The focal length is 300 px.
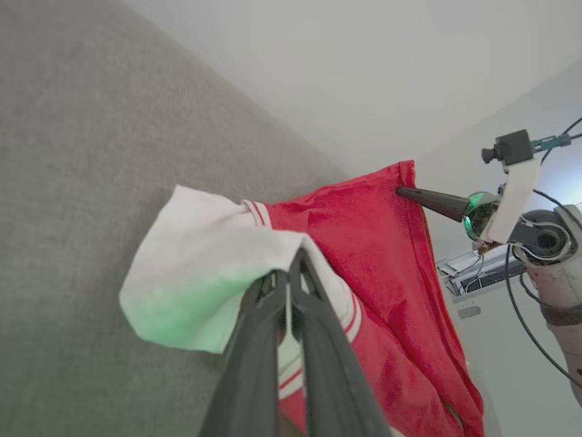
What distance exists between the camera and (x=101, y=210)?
0.459 feet

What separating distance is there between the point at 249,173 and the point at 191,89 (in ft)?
0.271

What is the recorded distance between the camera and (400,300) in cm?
30.9

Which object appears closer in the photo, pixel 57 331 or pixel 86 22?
pixel 57 331

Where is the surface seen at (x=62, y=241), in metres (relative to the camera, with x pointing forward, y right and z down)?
(0.123, -0.096, 0.009)

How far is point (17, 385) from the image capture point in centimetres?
9.7

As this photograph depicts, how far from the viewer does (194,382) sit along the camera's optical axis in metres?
0.138

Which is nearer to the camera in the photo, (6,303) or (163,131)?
(6,303)

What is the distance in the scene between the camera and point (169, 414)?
127 millimetres

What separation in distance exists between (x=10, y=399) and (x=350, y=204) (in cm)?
28.9

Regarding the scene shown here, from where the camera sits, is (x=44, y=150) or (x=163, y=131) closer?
(x=44, y=150)

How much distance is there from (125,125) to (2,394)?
137 mm

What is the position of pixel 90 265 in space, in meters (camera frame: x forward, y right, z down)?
(0.127, -0.086, 0.020)

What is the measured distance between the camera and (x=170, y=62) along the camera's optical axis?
0.760 feet

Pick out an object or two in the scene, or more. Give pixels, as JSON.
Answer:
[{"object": "sleeve", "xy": [199, 272]}]

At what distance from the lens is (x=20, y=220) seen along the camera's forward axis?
115 millimetres

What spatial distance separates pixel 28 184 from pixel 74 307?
56 millimetres

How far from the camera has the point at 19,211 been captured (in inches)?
4.58
